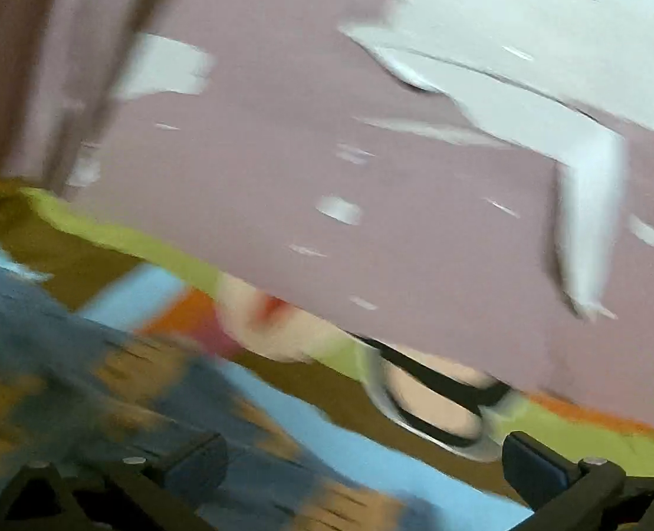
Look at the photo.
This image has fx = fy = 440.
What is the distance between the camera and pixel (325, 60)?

413 millimetres

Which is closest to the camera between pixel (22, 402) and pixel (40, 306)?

pixel (22, 402)

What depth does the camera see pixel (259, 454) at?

203 millimetres

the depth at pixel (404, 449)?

263 millimetres

